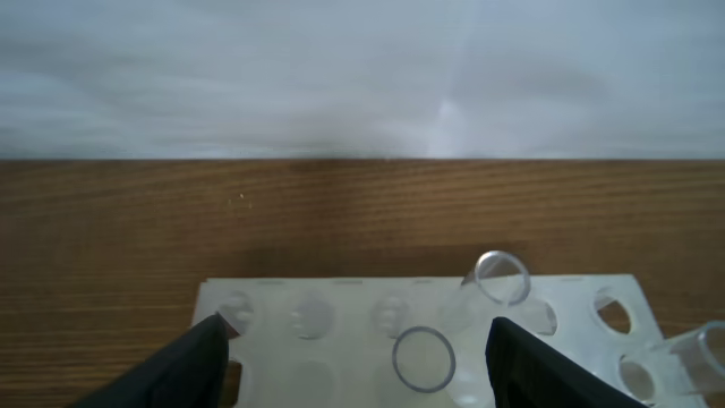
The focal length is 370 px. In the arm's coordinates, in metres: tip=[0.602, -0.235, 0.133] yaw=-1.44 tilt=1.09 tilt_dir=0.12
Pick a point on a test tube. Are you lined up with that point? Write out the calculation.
Test tube: at (675, 367)
Where the gripper would land if lowered straight down: (353, 375)
Error right in the picture ≈ 0.119 m
Error up in the picture ≈ 0.006 m
Picture right, in the arm's axes = (cos(yaw), sin(yaw)) = (cos(-1.44), sin(-1.44)) = (0.130, -0.991)
Picture up, in the arm's axes = (-sin(yaw), cos(yaw)) = (0.991, 0.130)
Move = error right × picture right + error up × picture up = 0.119 × (0.130, -0.991) + 0.006 × (0.991, 0.130) = (0.021, -0.117) m
Target = tip + move = (0.602, -0.235) + (0.021, -0.117) = (0.623, -0.352) m
Length of the move = √(0.021² + (-0.117)²) = 0.119 m
Lined up (within 0.02 m)? 0.119 ≥ 0.02, so no
